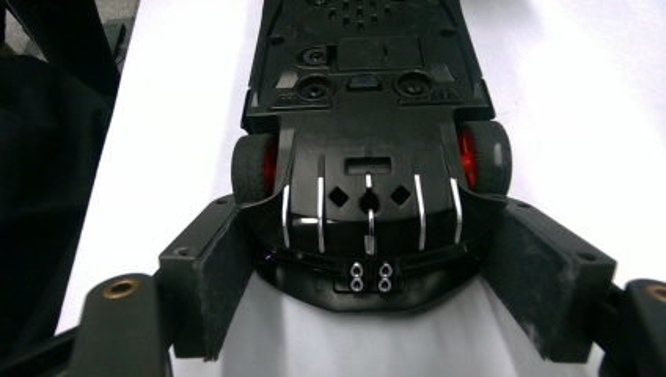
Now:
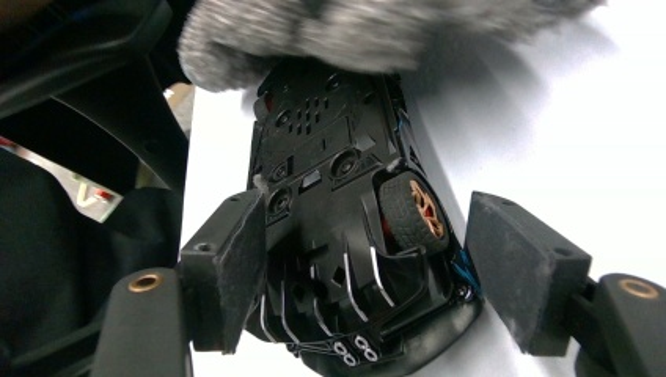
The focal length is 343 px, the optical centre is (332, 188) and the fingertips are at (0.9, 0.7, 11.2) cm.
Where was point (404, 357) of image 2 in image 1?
[404, 295]
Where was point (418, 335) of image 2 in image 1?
[421, 278]
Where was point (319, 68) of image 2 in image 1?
out of view
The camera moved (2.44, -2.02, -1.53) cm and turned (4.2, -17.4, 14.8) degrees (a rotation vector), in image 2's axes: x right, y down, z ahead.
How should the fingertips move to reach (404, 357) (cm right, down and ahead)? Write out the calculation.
In image 1: (404, 295)
Lens distortion: small
Without the rotation = (404, 295) rotated by (-4.2, 17.4, -14.8) degrees = (561, 299)
Parallax in x = 561 - 404 = 157 px
Pixels from centre = 561 - 332 = 229 px
Depth = (focal length · move right - pixels from centre · move ahead) / parallax = (343 · 2.44 - 229 · (-1.53)) / 157 = (836.92 - (-350.37)) / 157 = 1187.29 / 157 = 7.6 cm
Right of the camera = (x - centre x) · depth / focal length = (404 - 332) · 7.6 / 343 = 1.6 cm
Down from the camera = (y - centre y) · depth / focal length = (357 - 188) · 7.6 / 343 = 3.7 cm
Offset = (right, down, depth) - fingertips = (1.6, 3.7, 7.6) - (0.9, 0.7, 11.2) = (0.7, 3.0, -3.6) cm
Between the fingers? no
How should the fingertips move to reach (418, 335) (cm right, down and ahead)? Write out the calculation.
In image 1: (421, 278)
Lens distortion: small
Without the rotation = (421, 278) rotated by (-4.2, 17.4, -14.8) degrees = (577, 276)
Parallax in x = 577 - 418 = 159 px
Pixels from centre = 577 - 332 = 245 px
Depth = (focal length · move right - pixels from centre · move ahead) / parallax = (343 · 2.44 - 245 · (-1.53)) / 159 = (836.92 - (-374.85)) / 159 = 1211.77 / 159 = 7.6 cm
Right of the camera = (x - centre x) · depth / focal length = (418 - 332) · 7.6 / 343 = 1.9 cm
Down from the camera = (y - centre y) · depth / focal length = (335 - 188) · 7.6 / 343 = 3.3 cm
Offset = (right, down, depth) - fingertips = (1.9, 3.3, 7.6) - (0.9, 0.7, 11.2) = (1.0, 2.6, -3.6) cm
Between the fingers? maybe
